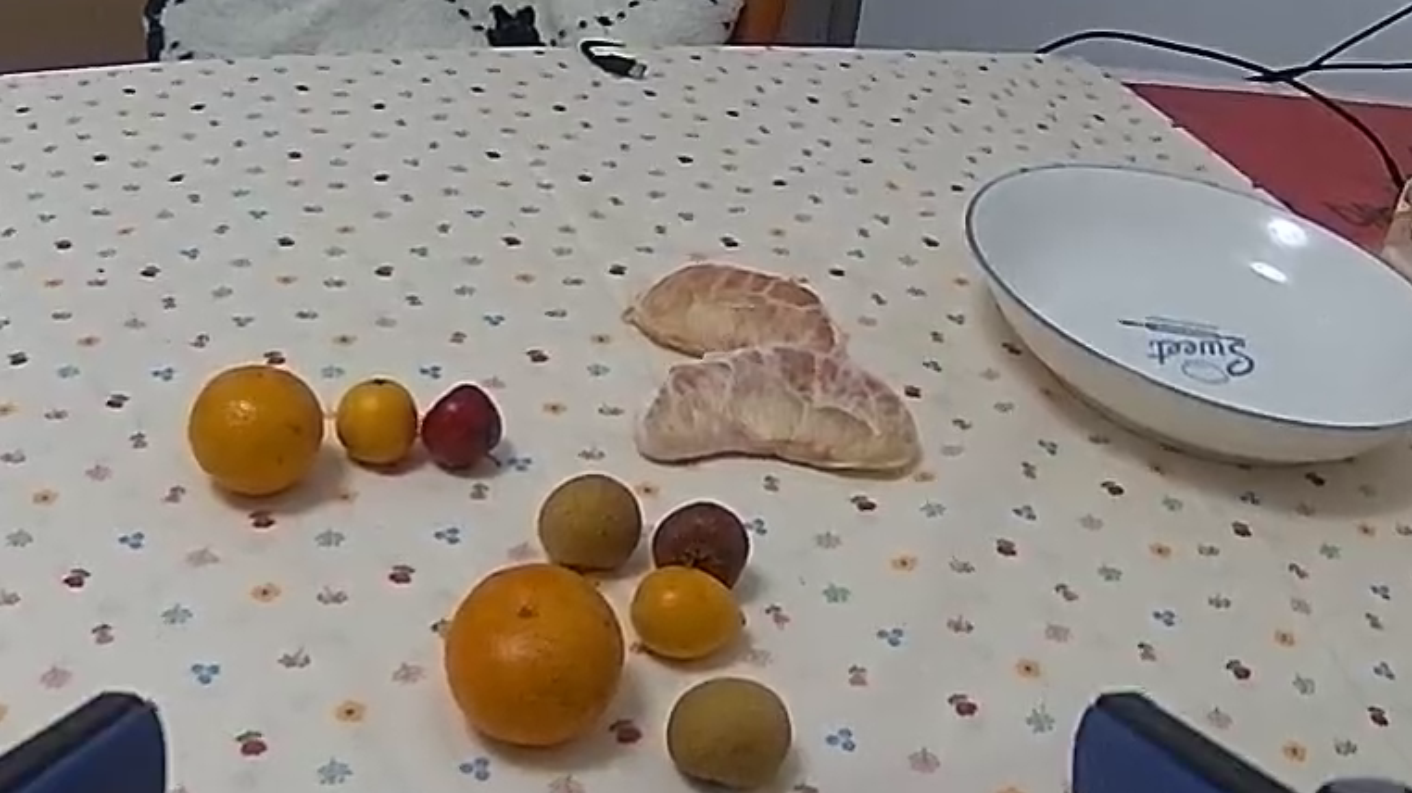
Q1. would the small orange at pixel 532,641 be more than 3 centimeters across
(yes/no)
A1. yes

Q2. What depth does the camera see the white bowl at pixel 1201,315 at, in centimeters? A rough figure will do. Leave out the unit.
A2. 54

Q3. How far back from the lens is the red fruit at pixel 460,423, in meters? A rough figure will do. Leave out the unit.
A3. 0.41

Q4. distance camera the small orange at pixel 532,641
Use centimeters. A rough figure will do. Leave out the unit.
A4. 31

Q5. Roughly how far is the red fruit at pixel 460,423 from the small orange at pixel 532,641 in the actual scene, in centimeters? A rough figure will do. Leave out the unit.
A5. 11

